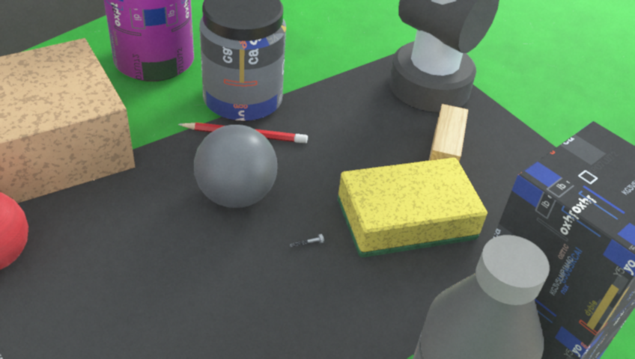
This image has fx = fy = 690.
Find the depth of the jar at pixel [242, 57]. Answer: Around 59.2 centimeters.
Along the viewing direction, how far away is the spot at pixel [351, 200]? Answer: Around 54.5 centimeters.
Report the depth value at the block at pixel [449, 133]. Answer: Around 60.8 centimeters.
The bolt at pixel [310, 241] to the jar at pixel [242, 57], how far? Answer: Around 17.0 centimeters.
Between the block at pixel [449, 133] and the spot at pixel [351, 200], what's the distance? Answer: Around 12.3 centimeters.
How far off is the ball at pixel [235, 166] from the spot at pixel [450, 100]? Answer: Around 24.7 centimeters.
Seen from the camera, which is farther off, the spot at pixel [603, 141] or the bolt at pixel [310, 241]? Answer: The bolt at pixel [310, 241].
